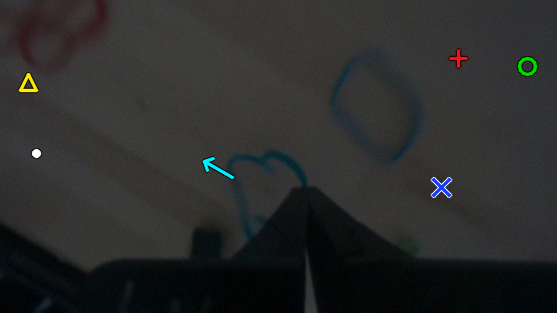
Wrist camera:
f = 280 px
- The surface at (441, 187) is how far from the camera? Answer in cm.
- Approximately 17.7 centimeters.
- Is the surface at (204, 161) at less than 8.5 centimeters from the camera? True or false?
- False.
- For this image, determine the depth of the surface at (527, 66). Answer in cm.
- Approximately 16.5 centimeters.
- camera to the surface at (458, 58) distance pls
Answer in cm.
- Approximately 16.6 centimeters.
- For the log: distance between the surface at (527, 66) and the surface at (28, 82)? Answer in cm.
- Approximately 30.4 centimeters.
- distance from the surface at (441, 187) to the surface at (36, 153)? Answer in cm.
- Approximately 26.2 centimeters.
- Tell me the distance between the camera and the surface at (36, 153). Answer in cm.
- Approximately 18.2 centimeters.
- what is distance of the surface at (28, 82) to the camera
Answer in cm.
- Approximately 17.6 centimeters.
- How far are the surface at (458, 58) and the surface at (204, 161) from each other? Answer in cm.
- Approximately 16.5 centimeters.
